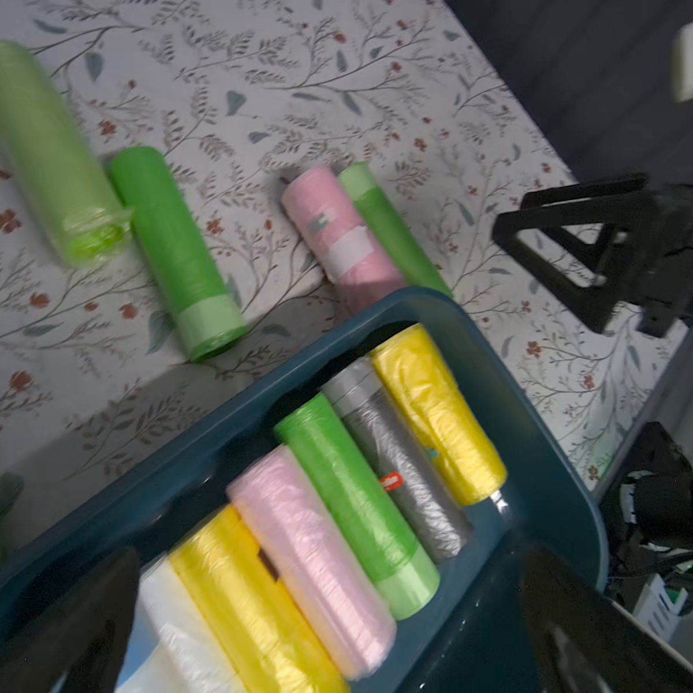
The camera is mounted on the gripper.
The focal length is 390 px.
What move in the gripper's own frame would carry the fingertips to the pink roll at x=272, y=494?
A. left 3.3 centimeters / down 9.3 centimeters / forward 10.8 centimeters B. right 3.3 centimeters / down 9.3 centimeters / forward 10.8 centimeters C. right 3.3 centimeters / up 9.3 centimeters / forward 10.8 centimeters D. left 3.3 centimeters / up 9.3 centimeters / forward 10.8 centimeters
A

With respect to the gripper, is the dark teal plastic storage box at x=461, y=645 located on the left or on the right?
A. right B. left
A

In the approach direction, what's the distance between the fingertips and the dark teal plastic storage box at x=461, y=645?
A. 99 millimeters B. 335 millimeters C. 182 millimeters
A

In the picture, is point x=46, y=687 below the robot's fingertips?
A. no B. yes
B

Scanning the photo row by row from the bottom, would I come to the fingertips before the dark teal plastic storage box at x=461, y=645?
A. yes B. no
B

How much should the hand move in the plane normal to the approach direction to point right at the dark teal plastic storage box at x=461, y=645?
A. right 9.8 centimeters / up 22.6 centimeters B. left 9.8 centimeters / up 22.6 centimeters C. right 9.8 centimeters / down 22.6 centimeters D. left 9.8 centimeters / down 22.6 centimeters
C

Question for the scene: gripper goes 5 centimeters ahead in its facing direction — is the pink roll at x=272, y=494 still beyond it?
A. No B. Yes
B

